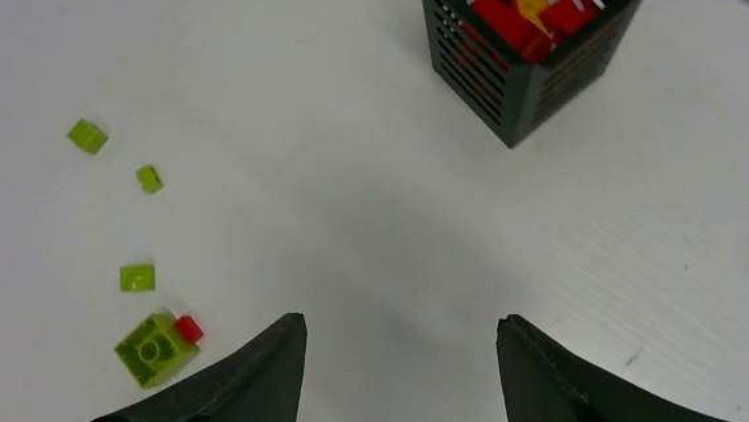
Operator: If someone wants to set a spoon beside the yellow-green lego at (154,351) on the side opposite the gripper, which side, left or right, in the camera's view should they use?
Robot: Left.
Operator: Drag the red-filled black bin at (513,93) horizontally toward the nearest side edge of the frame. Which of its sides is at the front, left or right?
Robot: Right.
